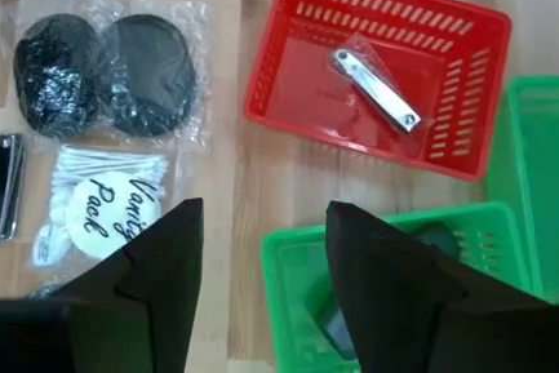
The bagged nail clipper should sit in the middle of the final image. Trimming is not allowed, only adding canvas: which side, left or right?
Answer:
Right
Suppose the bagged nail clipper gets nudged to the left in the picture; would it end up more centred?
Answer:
Yes
